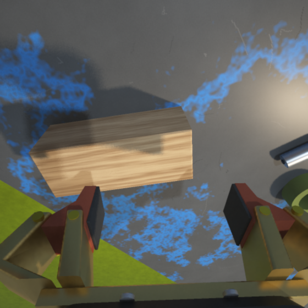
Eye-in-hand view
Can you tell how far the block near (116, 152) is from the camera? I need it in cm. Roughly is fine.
14 cm

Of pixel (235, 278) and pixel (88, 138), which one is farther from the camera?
pixel (235, 278)

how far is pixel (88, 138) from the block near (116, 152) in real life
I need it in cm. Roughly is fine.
2 cm

